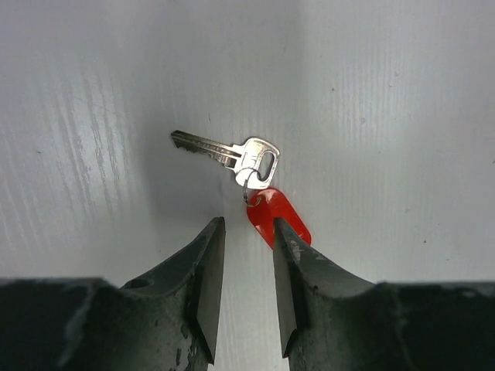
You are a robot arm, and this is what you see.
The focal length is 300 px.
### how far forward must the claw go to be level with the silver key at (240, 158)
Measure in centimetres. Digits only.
2.1

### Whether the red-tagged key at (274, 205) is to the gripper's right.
yes

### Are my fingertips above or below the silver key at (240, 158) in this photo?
below

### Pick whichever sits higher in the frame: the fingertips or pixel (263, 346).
the fingertips

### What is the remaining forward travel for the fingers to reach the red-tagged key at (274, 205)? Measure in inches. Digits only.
0.4

